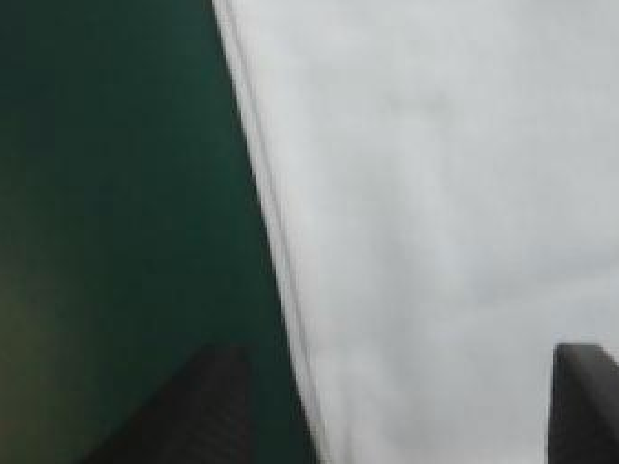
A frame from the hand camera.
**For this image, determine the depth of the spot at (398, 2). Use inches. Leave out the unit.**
7.1

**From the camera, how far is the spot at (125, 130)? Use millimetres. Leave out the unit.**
180

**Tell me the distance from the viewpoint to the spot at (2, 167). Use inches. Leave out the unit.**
7.1

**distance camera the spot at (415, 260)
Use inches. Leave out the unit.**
7.1

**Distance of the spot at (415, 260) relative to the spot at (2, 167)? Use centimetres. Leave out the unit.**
8.2

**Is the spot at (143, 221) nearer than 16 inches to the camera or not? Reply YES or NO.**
YES

